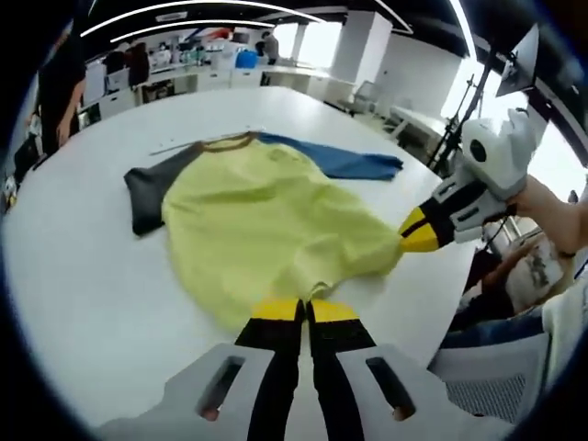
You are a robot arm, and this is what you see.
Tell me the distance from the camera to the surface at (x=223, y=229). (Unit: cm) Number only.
23.4

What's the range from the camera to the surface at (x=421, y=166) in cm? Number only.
54.6

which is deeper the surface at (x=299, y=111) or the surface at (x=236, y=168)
surface at (x=299, y=111)

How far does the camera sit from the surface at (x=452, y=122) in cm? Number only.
115.5

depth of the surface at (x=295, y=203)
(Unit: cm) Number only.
28.4

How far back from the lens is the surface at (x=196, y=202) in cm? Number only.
25.1

